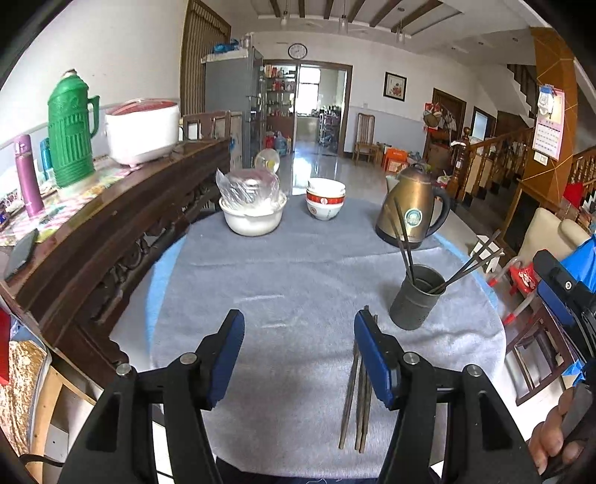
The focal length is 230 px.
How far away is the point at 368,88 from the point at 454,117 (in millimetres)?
2098

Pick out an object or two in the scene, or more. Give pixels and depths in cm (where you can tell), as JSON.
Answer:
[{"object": "wooden sideboard", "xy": [112, 231], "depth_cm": 32.6}, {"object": "dark metal holder cup", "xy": [416, 297], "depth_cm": 33.5}, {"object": "green thermos", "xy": [73, 130]}, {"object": "bronze kettle", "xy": [410, 209], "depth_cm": 54.6}]

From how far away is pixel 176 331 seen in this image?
341 mm

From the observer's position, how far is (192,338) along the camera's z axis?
0.338 m

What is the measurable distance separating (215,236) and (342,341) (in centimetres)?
42.2

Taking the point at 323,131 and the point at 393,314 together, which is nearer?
the point at 393,314

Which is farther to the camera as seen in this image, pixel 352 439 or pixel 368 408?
pixel 368 408

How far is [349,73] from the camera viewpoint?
3294 millimetres

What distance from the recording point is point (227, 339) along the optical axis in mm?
92

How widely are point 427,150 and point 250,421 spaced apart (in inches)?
210.48

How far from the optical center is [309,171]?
127.73 inches

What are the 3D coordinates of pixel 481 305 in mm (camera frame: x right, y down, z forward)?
(447, 121, 416)

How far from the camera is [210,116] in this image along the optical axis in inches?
52.79

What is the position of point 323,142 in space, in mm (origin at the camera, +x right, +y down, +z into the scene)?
(550, -2428, 4474)

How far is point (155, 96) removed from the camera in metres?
1.390

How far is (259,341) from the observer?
0.350m

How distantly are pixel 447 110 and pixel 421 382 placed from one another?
5641 mm

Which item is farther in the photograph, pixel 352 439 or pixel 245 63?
pixel 245 63
